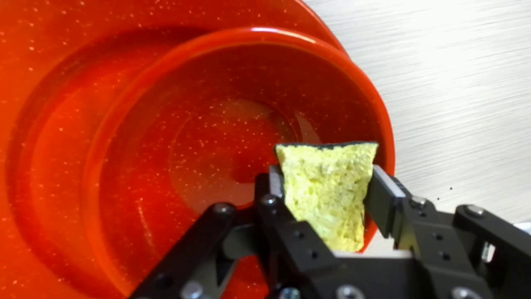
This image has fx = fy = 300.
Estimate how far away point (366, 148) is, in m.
0.153
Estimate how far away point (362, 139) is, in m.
0.183
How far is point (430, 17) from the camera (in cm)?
21.4
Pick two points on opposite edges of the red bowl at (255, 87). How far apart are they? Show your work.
Physical size ≈ 15.7 cm
Edge pixels: (82, 202), (363, 73)
Apparent size = sqrt((363 - 82)^2 + (202 - 73)^2) = 309 px
